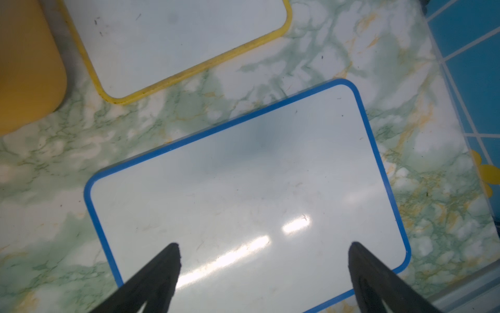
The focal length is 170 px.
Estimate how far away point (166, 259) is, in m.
0.091
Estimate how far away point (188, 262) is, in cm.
18.3
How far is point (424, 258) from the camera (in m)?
0.209
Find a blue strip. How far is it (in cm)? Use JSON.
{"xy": [339, 82], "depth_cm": 19.7}
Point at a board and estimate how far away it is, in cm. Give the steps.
Pixel: (264, 192)
Endpoints: (115, 277), (385, 172)
Apparent size = √((385 − 115)² + (277 − 172)²) = 290 px
True size ≈ 30.8 cm
Depth = focal length × true size / apparent size = 170 × 30.8 / 290 = 18.1 cm
